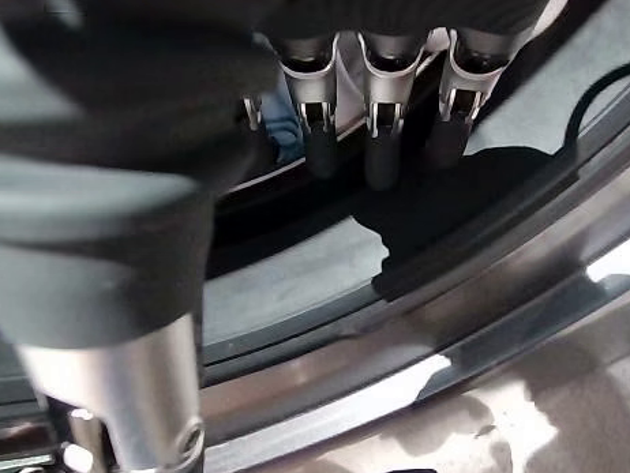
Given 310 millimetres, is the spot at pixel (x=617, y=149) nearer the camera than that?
yes
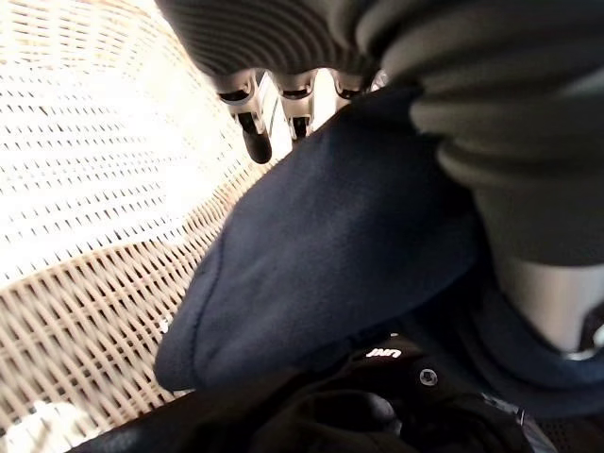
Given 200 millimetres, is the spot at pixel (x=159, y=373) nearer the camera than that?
yes
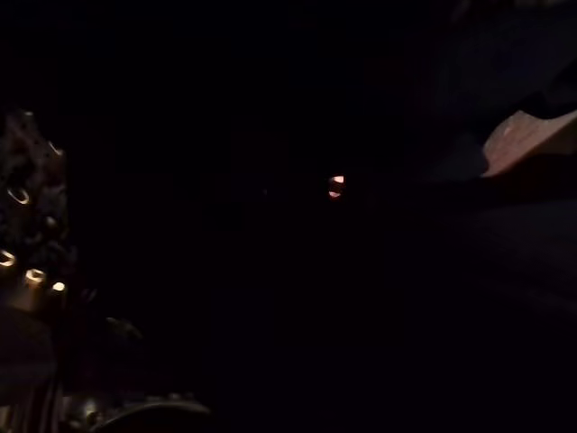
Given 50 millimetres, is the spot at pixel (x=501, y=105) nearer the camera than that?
no
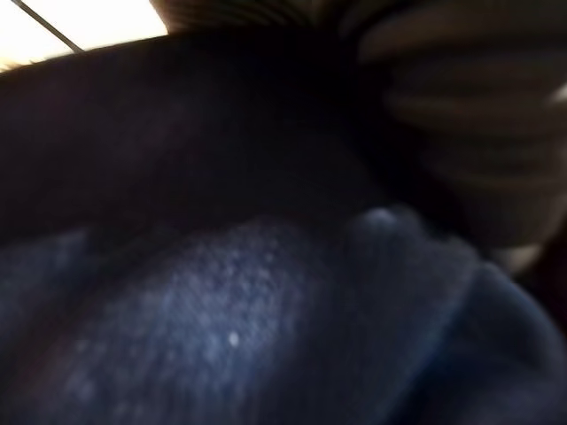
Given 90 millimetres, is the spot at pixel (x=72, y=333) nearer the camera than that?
yes
